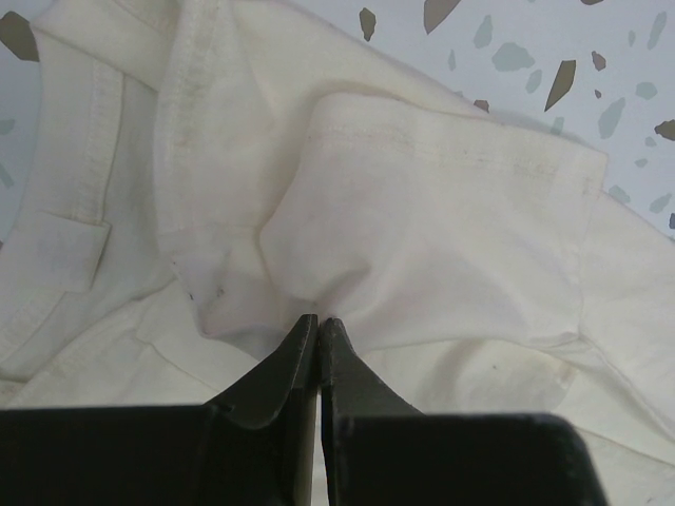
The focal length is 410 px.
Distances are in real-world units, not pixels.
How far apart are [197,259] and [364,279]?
2.79 inches

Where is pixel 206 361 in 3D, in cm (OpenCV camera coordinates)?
(-6.8, 5.1, 20.1)

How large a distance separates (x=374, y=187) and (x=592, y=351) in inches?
7.01

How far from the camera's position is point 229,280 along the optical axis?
17.6 centimetres

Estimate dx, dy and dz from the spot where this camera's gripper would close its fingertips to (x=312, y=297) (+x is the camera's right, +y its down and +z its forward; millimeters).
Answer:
(-5, -7, 22)

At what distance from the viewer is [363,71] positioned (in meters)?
0.177

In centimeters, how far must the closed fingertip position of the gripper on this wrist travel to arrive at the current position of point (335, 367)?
5.4

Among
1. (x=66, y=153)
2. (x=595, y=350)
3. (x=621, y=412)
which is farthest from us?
(x=621, y=412)

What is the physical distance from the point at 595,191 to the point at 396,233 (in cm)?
11.8

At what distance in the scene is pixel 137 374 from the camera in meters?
0.193

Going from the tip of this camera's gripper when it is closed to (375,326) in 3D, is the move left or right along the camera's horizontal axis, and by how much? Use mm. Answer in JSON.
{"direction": "right", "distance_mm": 22}

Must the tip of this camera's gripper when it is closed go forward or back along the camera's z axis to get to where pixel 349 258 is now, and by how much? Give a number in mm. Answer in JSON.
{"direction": "forward", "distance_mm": 24}

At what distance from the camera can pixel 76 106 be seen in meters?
0.159

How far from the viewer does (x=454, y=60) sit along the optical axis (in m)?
0.188

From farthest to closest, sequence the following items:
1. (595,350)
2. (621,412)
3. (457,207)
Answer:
(621,412) → (595,350) → (457,207)

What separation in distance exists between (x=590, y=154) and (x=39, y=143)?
0.251m

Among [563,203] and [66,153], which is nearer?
[66,153]

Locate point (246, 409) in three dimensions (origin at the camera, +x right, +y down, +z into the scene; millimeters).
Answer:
(-17, 26, 70)

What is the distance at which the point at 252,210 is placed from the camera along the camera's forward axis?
0.184 meters

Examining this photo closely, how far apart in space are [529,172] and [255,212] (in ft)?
0.449

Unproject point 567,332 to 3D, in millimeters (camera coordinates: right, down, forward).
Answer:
(125, 43, 228)

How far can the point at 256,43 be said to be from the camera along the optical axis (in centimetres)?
16.5

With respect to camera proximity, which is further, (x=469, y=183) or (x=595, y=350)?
(x=595, y=350)

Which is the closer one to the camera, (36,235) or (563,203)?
(36,235)

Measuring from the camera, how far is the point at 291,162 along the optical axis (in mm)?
184

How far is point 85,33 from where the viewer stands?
0.153 metres

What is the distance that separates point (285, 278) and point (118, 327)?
0.082 m
